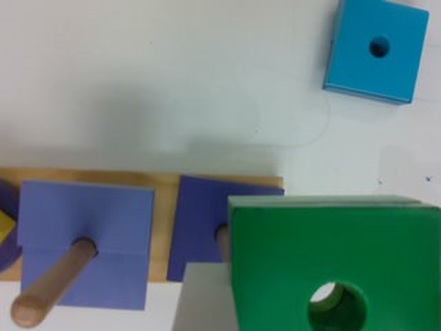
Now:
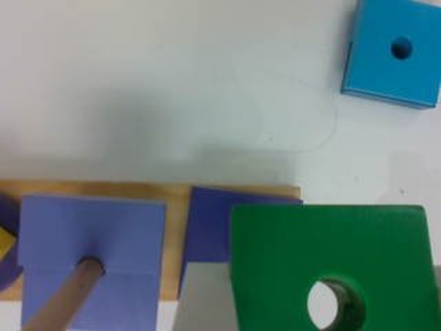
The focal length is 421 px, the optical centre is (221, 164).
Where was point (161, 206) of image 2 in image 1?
[150, 192]
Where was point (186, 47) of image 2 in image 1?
[177, 44]
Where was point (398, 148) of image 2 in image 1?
[377, 141]
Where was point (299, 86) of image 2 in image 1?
[284, 82]
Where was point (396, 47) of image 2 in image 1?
[374, 46]
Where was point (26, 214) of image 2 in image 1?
[25, 198]
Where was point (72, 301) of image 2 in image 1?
[66, 274]
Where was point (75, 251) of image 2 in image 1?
[69, 233]
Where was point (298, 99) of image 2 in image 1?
[282, 95]
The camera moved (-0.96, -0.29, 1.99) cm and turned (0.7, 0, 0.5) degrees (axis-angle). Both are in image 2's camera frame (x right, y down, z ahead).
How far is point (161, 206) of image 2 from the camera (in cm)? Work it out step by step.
In image 1: (150, 192)
Lens distortion: small
With the camera's turn undone = (150, 192) rotated by (-0.7, 0, -0.5) degrees = (150, 198)
Shift in x = 150 - 161 = -11 px
Pixels from centre = 150 - 221 = -71 px
Depth = (focal length × move right - pixels from centre × move ahead) / shift = (421 × (-0.96) - (-71) × 1.99) / (-11) = (-404.16 - (-141.29)) / (-11) = -262.87 / (-11) = 23.9 cm
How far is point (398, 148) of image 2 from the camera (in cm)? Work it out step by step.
In image 1: (377, 141)
Lens distortion: small
With the camera's turn undone = (377, 141) rotated by (-0.7, 0, -0.5) degrees = (377, 145)
Shift in x = 377 - 398 = -21 px
Pixels from centre = 377 - 221 = 156 px
Depth = (focal length × move right - pixels from centre × move ahead) / shift = (421 × (-0.96) - 156 × 1.99) / (-21) = (-404.16 - 310.44) / (-21) = -714.6 / (-21) = 34.0 cm
